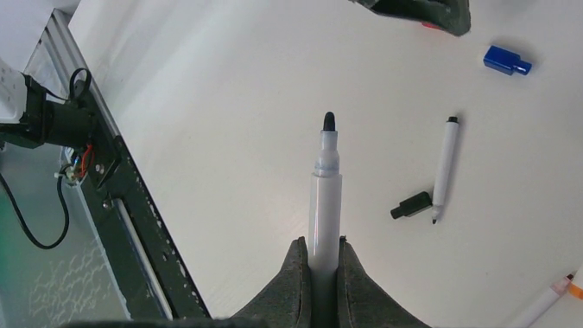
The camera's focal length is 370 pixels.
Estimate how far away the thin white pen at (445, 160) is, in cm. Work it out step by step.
True span ≈ 8.7 cm
Edges: (434, 223), (453, 116)
Span in pixels = sqrt((453 - 434)^2 + (223 - 116)^2) = 109 px
Depth = focal length * true span / span in pixels = 370 * 8.7 / 109 = 29.5 cm
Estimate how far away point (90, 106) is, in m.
0.588
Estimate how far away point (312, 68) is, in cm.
38.1
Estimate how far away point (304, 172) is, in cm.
37.4
